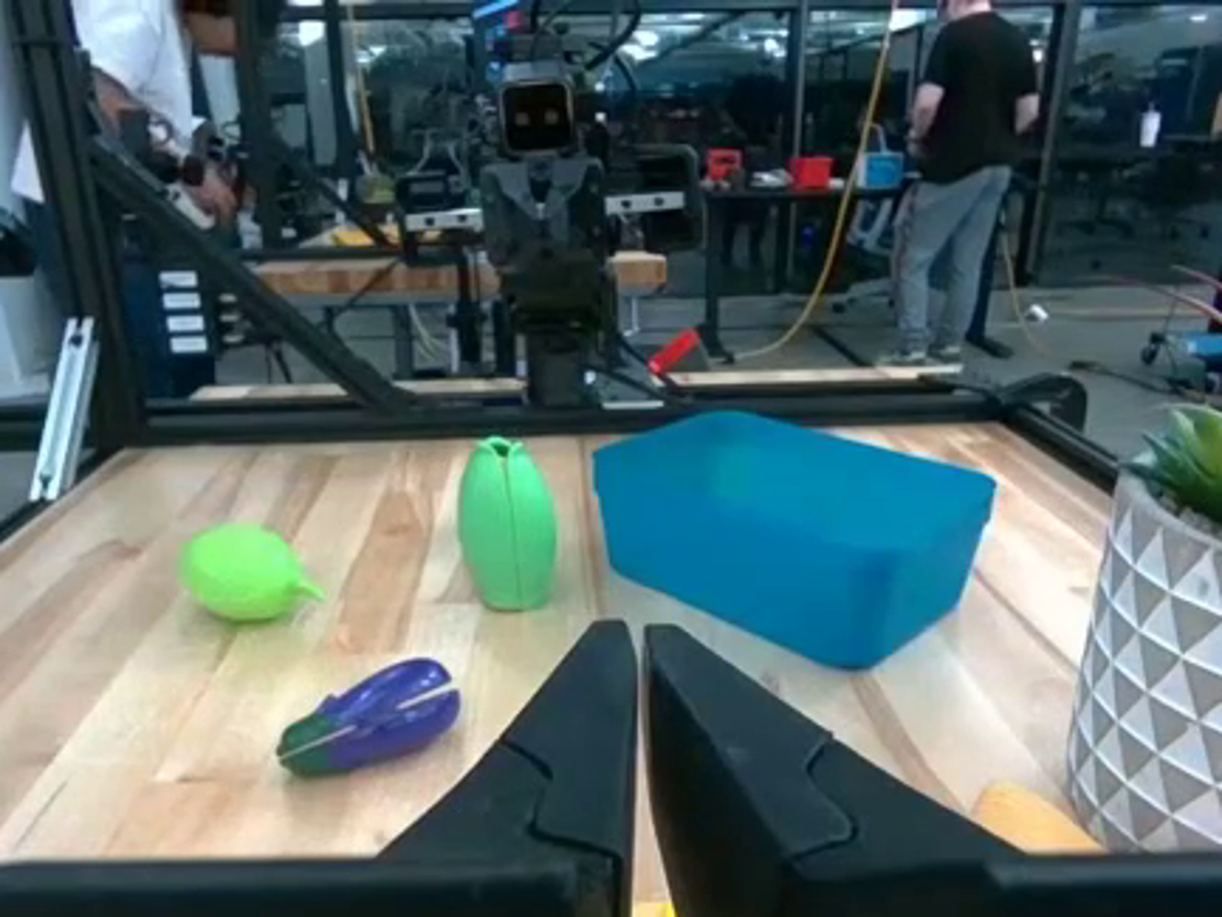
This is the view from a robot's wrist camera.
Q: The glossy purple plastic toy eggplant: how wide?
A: 1.2 in.
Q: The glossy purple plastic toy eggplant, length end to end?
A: 2.7 in.
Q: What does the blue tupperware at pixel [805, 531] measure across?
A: 7.6 in.
